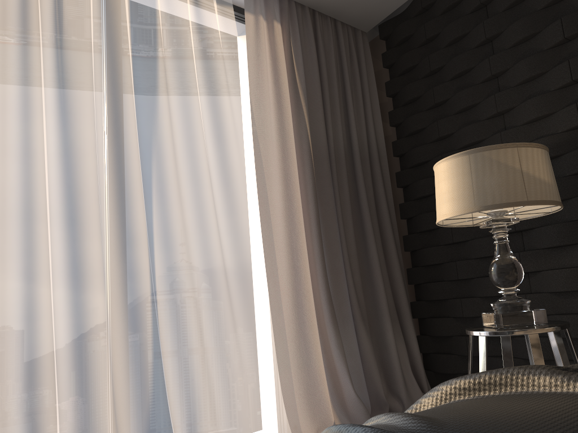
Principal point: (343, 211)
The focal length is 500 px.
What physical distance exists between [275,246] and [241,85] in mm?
855

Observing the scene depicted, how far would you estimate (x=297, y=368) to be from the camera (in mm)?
2450

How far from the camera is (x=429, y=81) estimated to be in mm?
2912

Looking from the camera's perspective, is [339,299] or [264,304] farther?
[339,299]

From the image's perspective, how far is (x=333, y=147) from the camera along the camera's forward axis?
2874 mm

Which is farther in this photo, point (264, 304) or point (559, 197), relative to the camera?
point (264, 304)

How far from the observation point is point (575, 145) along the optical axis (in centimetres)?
217

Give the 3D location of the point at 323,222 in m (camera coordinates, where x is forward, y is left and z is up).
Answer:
(2.72, 0.11, -0.06)

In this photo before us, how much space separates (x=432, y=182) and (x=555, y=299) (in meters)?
0.95

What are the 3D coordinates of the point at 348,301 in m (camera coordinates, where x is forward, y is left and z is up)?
(2.65, -0.03, -0.48)

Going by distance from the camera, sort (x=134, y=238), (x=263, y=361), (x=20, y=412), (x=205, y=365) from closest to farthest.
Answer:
(x=20, y=412)
(x=134, y=238)
(x=205, y=365)
(x=263, y=361)

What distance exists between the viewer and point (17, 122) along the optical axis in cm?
182

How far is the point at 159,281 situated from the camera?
6.98 ft

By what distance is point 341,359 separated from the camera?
2.45 m

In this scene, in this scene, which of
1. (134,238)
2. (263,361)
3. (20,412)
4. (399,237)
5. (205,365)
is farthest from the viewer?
(399,237)

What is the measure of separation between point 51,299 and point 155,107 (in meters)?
0.92

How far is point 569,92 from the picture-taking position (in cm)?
220

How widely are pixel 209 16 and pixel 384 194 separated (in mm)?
1396

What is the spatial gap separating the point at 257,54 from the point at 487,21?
1.21 meters

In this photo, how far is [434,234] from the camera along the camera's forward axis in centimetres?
285

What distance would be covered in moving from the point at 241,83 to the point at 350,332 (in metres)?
1.42

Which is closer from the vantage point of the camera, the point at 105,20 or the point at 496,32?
the point at 105,20

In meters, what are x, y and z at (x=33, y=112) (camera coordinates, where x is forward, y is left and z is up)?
(1.83, 1.14, 0.36)
